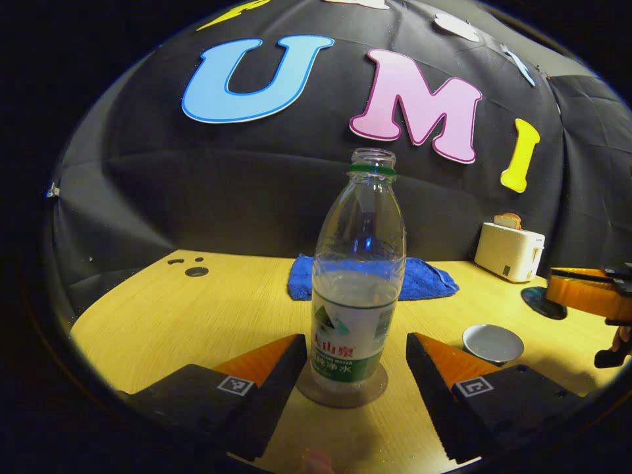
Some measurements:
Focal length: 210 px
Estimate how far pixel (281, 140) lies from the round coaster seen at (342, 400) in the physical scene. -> 488 millimetres
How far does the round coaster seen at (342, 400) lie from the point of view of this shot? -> 135 millimetres
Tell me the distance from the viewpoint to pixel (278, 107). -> 366 millimetres
